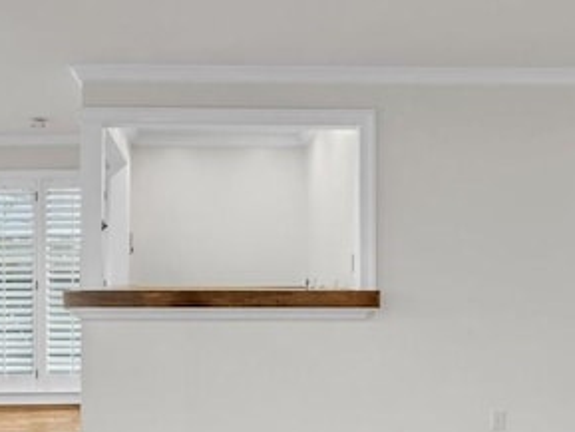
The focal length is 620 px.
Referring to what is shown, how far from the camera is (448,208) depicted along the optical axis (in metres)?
3.98

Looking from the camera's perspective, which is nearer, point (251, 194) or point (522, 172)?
point (522, 172)

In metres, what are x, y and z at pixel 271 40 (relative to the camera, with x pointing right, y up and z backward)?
(-0.10, 0.91, -3.41)

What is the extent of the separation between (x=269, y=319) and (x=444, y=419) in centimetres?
124

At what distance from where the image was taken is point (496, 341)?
12.9ft

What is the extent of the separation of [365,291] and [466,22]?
4.99ft

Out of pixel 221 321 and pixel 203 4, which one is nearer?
pixel 203 4

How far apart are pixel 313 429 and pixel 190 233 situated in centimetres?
275

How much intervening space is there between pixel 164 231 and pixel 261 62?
8.67ft

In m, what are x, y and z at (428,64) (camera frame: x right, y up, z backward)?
(0.81, 0.87, -3.91)

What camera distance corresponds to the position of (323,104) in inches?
155

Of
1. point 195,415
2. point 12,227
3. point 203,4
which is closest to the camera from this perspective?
point 203,4

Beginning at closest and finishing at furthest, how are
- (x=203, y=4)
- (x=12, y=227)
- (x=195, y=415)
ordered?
(x=203, y=4)
(x=195, y=415)
(x=12, y=227)

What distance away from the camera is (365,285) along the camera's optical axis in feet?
12.6

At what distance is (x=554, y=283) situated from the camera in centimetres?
402

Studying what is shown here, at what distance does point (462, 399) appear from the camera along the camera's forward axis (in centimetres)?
386

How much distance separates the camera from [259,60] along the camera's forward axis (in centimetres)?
370

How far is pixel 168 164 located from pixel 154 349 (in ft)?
8.88

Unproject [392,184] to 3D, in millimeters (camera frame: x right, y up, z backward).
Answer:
(625, 179, -3944)

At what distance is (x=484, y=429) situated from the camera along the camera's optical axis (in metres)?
3.86

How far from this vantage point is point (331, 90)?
3.94 meters

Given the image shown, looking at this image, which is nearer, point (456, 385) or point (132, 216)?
point (456, 385)

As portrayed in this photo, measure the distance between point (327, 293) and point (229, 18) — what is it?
163 centimetres
